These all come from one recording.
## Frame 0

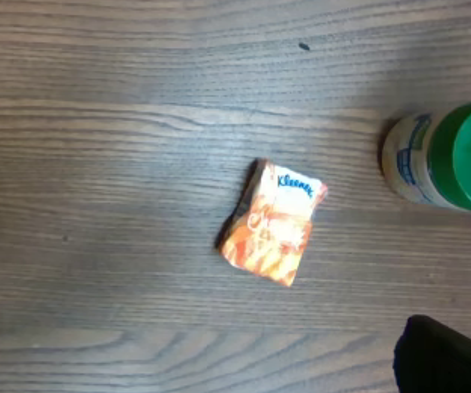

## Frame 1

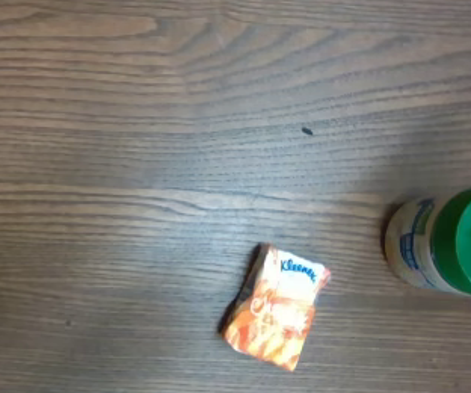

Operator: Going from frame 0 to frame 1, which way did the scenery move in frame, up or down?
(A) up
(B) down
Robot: B
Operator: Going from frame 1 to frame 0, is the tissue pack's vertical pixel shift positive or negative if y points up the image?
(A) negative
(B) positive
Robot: B
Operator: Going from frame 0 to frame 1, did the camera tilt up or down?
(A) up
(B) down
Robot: A
